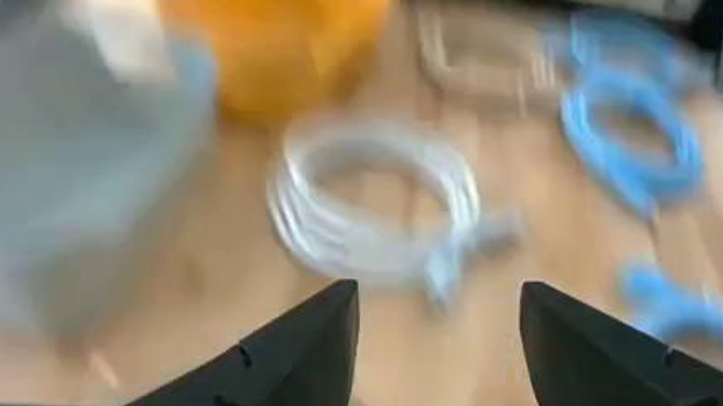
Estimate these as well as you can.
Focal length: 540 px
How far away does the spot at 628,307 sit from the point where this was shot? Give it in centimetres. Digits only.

28.7

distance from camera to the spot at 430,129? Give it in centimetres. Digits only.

36.2

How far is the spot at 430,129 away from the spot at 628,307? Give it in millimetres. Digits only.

164

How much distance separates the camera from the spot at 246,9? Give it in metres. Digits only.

0.412

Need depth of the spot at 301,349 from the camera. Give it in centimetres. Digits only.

7.5

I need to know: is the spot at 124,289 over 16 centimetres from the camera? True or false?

true

